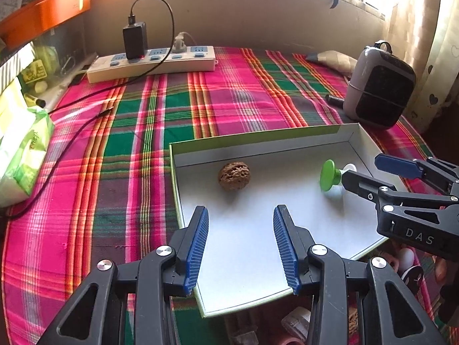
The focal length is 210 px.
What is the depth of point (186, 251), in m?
0.075
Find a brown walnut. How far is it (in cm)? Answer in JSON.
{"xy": [234, 175], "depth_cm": 18.0}
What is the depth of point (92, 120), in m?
0.226
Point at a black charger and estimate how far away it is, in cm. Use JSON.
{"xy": [135, 41], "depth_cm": 28.8}
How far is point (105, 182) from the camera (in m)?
0.180
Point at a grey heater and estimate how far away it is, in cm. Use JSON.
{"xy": [378, 92], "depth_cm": 25.2}
